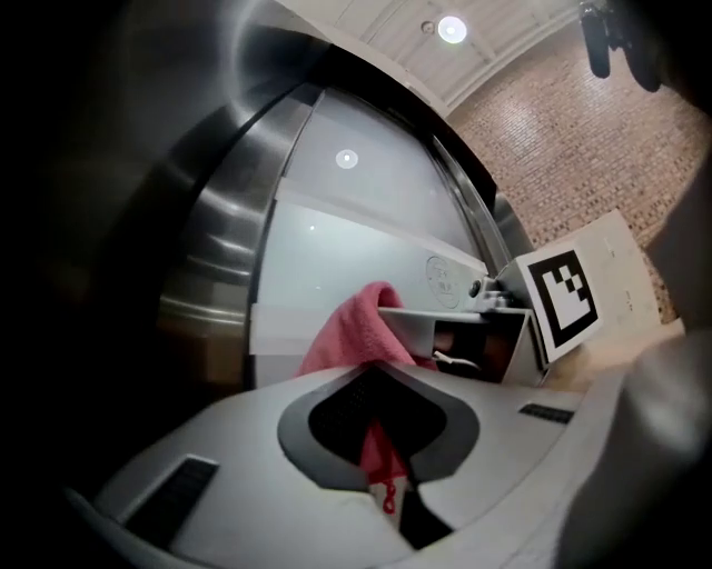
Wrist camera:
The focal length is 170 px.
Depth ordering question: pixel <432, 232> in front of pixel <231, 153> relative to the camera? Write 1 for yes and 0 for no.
0
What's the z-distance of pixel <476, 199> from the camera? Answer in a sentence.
The depth of pixel <476, 199> is 61.7cm.
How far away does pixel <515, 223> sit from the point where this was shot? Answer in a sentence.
The depth of pixel <515, 223> is 116.3cm.
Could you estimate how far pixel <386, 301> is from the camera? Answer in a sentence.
The scene depth at pixel <386, 301> is 14.4cm.
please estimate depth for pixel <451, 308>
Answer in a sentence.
Pixel <451, 308> appears at a camera distance of 36.8cm.
